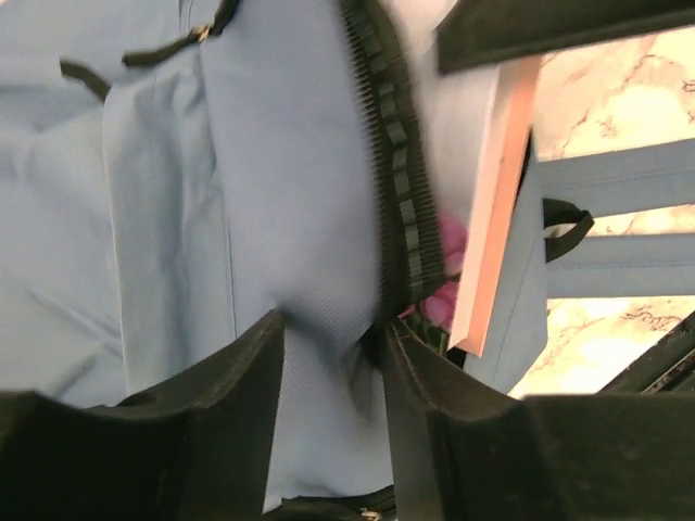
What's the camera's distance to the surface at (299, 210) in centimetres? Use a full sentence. As far as I can tell, the surface at (299, 210) is 17.1 centimeters from the camera.
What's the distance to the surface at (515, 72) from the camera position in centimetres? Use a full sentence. The distance between the camera and the surface at (515, 72) comes out to 13.7 centimeters.
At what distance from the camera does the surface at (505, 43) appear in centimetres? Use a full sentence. The picture puts the surface at (505, 43) at a depth of 13.1 centimeters.
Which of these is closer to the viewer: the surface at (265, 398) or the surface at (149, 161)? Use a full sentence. Comparing the surface at (265, 398) with the surface at (149, 161), the nearer to the camera is the surface at (265, 398).
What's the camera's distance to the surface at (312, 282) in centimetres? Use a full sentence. From where the picture was taken, the surface at (312, 282) is about 15.9 centimeters away.
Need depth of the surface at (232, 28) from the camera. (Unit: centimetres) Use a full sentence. The surface at (232, 28) appears at a camera distance of 21.3 centimeters.
